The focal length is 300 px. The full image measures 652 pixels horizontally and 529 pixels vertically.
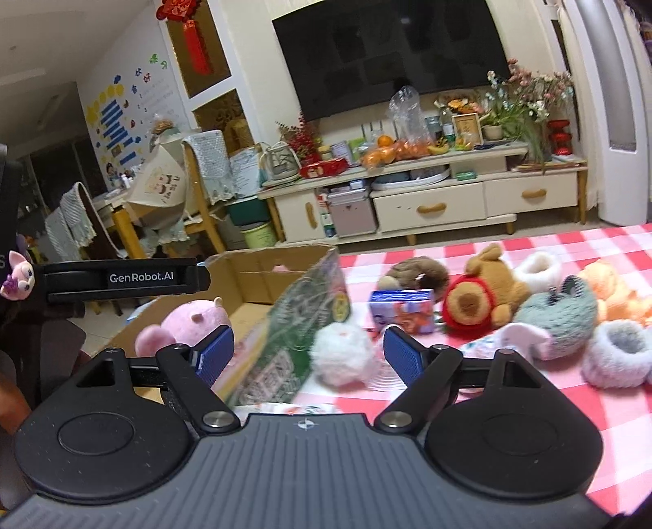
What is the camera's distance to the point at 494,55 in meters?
0.998

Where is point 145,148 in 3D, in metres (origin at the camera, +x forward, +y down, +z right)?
(2.231, -0.969, -1.480)

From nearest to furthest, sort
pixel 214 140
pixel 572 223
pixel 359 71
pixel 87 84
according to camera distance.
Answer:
pixel 572 223
pixel 359 71
pixel 214 140
pixel 87 84

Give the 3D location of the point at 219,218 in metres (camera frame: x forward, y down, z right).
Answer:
(1.701, -0.238, -0.552)

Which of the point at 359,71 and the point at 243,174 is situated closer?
the point at 359,71

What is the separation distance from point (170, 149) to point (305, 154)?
75.9 cm

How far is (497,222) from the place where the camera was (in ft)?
3.822

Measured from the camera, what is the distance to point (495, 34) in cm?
93.5

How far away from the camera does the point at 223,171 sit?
1708mm

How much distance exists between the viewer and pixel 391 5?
1.062 meters

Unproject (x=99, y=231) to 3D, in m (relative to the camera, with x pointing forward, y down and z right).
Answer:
(1.491, -0.167, -1.303)

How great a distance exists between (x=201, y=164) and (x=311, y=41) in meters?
0.910

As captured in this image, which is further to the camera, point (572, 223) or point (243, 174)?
point (243, 174)

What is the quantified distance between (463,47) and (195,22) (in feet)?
5.603

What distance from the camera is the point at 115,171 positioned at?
8.402 ft

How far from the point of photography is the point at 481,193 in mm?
1150

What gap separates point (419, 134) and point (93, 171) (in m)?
3.500

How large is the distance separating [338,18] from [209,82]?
0.972 meters

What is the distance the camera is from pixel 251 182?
5.864 feet

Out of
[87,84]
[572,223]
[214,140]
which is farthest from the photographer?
[87,84]

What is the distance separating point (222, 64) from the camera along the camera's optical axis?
1599 mm

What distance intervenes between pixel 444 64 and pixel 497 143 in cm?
46.4
